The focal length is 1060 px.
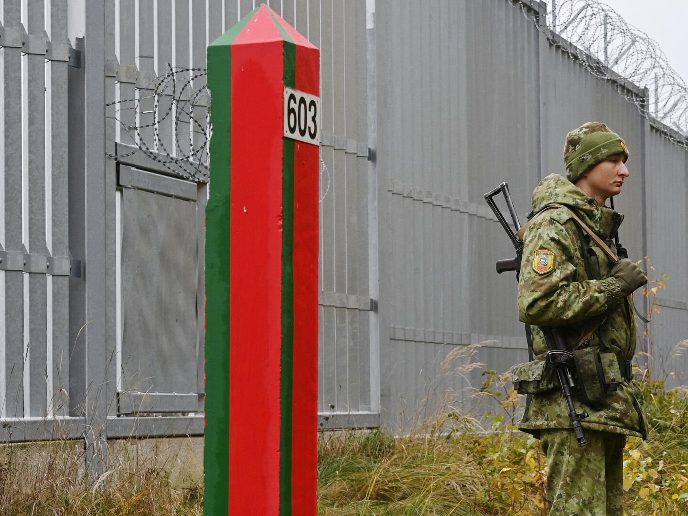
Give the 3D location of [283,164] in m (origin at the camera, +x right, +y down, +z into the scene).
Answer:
(-0.10, -0.15, 1.68)

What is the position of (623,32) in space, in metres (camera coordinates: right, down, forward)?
(2.91, -2.35, 10.93)

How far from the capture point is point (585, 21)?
10.5 meters

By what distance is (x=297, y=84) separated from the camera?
173 centimetres

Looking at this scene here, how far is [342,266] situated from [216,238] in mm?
5367

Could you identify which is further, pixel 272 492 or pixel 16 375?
pixel 16 375

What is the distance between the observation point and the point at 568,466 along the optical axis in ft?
11.7

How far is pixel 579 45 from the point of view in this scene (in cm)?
1066

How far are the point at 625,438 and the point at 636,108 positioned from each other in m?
9.06

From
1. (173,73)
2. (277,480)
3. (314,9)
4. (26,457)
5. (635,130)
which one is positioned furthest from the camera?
(635,130)

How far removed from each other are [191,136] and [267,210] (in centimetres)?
428

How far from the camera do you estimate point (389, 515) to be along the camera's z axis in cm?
491

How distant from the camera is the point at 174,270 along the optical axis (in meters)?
5.67

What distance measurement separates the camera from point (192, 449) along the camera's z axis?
18.3 ft

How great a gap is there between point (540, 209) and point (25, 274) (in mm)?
2334

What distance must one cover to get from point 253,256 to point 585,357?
85.9 inches

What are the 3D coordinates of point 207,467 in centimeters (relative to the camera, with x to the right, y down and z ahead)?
(-22, 33, 170)

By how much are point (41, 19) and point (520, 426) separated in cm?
287

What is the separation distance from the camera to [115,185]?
5244mm

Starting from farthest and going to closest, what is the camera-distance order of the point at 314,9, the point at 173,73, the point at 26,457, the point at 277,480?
the point at 314,9, the point at 173,73, the point at 26,457, the point at 277,480

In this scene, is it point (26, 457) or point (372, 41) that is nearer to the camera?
point (26, 457)

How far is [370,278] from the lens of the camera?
287 inches
